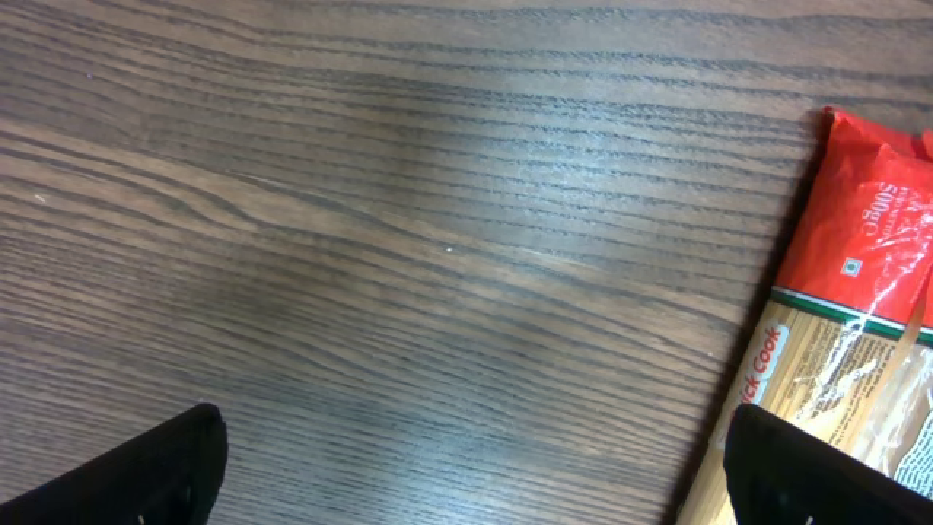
Relative to the gripper, is the pasta package at (837,363) on the left? Return JSON. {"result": false}
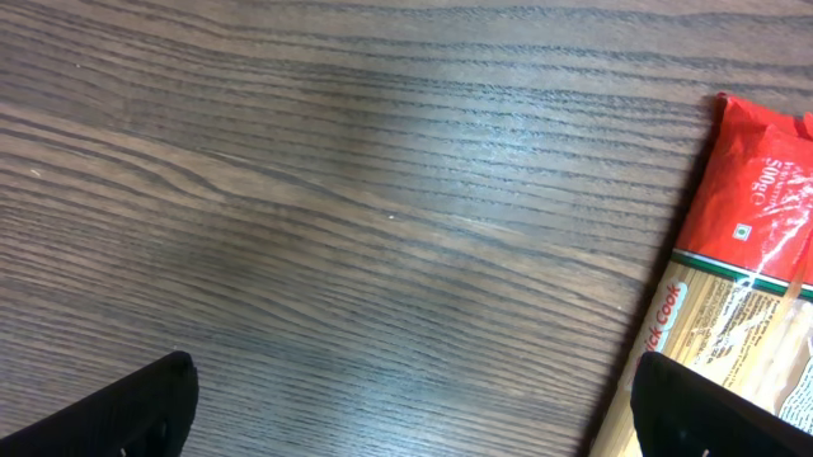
Relative to the gripper, is the pasta package on the left? Return JSON. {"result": false}
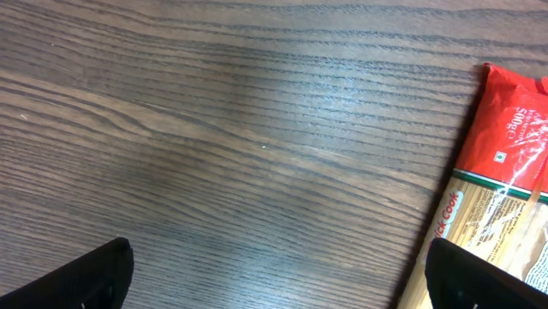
Relative to the gripper, is the pasta package on the left? Return JSON. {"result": false}
